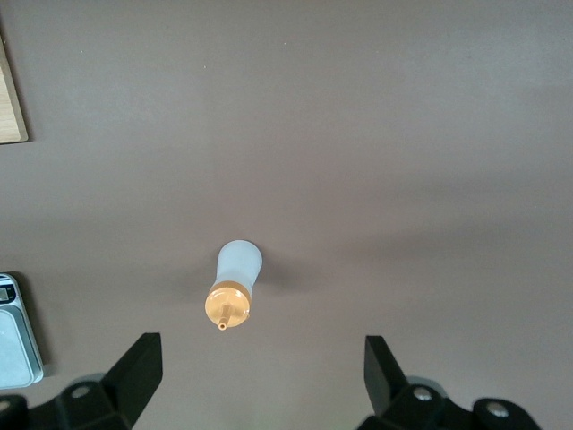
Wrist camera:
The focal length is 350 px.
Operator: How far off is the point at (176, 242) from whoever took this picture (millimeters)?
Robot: Roughly 557mm.
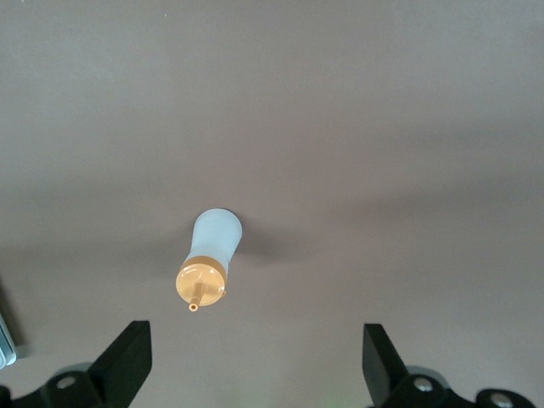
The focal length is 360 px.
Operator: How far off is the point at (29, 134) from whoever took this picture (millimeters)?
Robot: Roughly 505mm.
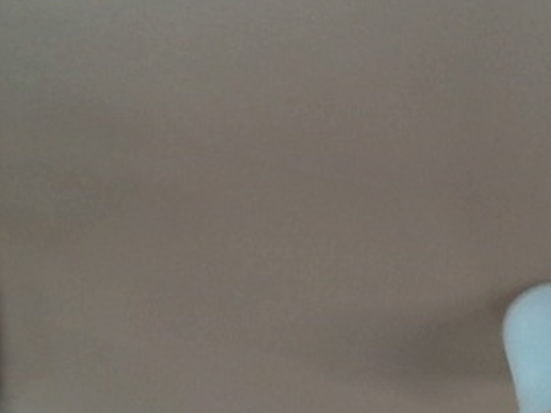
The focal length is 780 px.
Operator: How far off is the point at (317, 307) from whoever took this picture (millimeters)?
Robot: Roughly 534mm.
